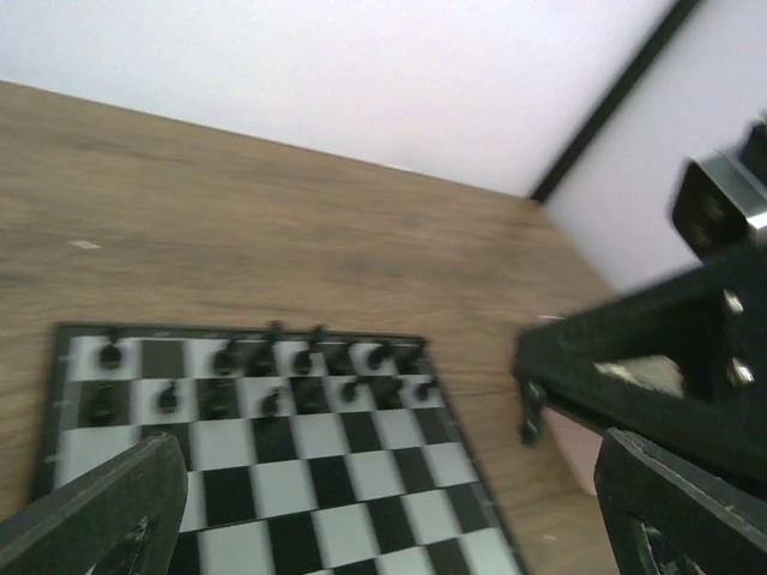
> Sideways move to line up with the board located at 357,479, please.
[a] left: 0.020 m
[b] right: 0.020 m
a
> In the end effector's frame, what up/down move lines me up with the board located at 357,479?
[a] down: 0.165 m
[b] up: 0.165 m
a
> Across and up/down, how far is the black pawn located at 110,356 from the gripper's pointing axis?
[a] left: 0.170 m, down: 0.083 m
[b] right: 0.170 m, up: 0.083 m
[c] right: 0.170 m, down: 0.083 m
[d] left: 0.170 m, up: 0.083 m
a
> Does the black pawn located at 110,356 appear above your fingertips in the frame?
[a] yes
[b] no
a
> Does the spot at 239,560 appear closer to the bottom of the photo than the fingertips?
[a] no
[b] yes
b
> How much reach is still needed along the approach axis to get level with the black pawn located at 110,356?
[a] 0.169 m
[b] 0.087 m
a
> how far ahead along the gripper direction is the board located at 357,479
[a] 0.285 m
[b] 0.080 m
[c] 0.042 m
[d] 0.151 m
d
